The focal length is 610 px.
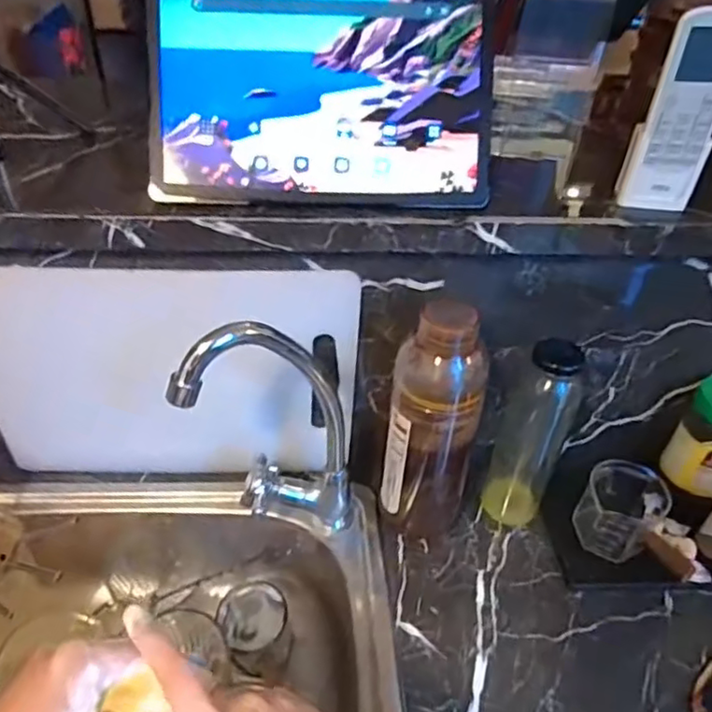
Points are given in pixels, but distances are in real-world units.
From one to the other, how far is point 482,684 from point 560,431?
0.720 feet

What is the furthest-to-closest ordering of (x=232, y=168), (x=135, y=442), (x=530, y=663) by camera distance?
(x=135, y=442), (x=530, y=663), (x=232, y=168)

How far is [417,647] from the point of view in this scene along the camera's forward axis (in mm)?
512

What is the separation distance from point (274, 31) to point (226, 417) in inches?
14.59

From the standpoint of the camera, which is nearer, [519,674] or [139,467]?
[519,674]

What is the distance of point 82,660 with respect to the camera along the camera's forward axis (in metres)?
0.312

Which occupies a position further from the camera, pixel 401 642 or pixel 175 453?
pixel 175 453

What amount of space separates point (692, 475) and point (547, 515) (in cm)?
14.0

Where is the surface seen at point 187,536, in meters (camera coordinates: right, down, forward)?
(-0.173, 0.185, 0.617)

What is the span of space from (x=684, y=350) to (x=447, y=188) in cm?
29.5

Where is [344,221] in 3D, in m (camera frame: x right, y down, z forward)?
(-0.009, -0.101, 0.463)

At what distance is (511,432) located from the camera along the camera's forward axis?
56.2cm

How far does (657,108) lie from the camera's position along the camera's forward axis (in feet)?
1.488

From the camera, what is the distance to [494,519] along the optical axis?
24.31 inches

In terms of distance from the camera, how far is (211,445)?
25.71 inches

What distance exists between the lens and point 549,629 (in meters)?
0.531

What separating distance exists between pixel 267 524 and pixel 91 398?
222 millimetres

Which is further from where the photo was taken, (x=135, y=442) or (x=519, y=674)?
(x=135, y=442)

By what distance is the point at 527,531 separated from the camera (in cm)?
61.1

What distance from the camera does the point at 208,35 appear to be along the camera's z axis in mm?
446

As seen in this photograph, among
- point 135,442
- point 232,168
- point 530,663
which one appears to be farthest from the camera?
point 135,442

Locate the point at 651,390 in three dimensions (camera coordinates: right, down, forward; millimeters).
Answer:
(293, 34, 619)

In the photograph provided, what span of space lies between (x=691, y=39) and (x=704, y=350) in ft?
0.932
